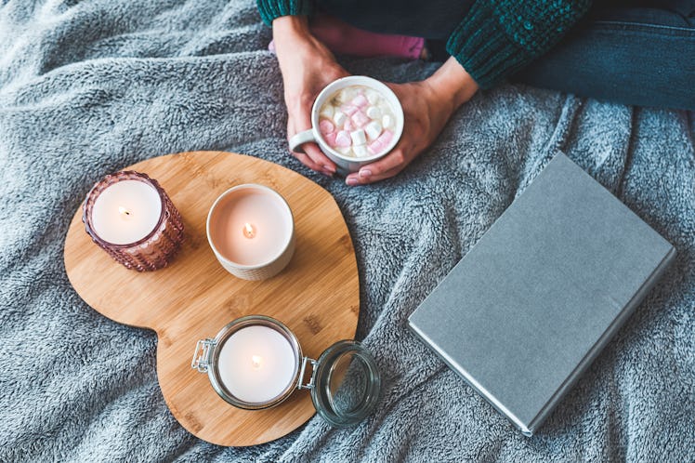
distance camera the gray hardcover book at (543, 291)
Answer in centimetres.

81.4

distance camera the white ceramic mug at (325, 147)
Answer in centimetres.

81.0

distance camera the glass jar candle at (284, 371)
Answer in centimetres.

77.0

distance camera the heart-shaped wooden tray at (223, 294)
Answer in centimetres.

79.7

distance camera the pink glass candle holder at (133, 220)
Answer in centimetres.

76.1

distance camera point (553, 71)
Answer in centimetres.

90.6

